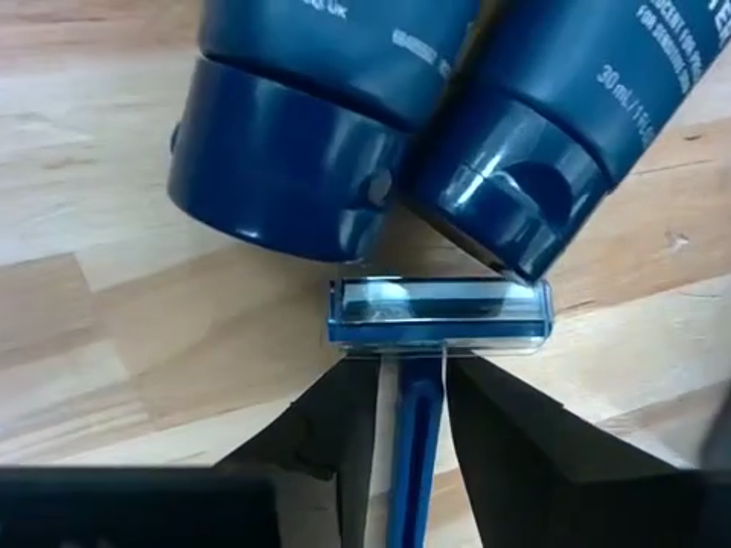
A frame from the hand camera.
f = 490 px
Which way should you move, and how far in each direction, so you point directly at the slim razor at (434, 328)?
right by 0.2 centimeters / up by 1.9 centimeters

